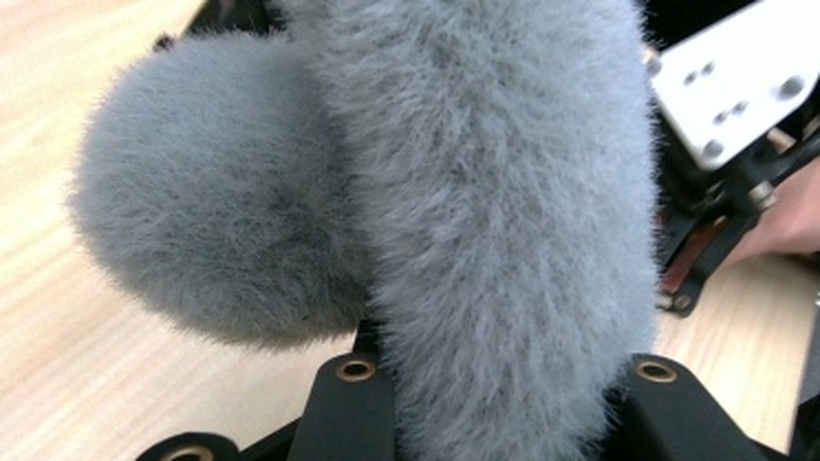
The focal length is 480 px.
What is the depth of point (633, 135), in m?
0.07
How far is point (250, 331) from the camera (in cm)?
8.8
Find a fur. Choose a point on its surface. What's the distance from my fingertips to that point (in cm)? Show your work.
Where the fingertips would meet: at (475, 296), depth ≈ 11.4 cm
Fur: at (508, 274), depth ≈ 6.6 cm
Forward = object depth - fingertip depth = 6.6 - 11.4 = -4.8 cm
Right of the fingertips ≈ 0.1 cm
Down from the fingertips ≈ -0.6 cm
Total distance = sqrt(forward^2 + right^2 + down^2) = sqrt((-4.8)^2 + 0.1^2 + (-0.6)^2) = 4.8 cm
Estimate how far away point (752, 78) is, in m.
0.18
